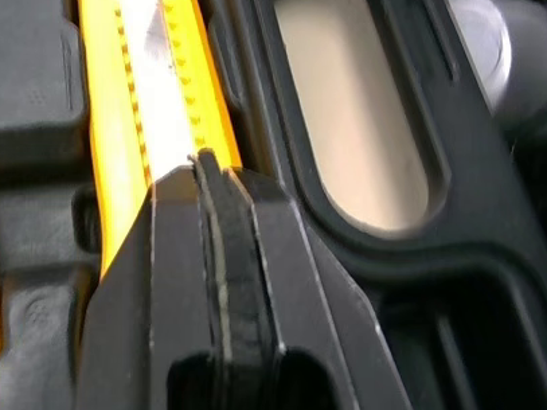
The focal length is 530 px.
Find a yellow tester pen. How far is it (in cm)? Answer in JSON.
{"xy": [157, 100], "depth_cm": 10.5}
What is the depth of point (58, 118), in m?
0.101
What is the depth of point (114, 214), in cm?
9.5
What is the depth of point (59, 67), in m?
0.106
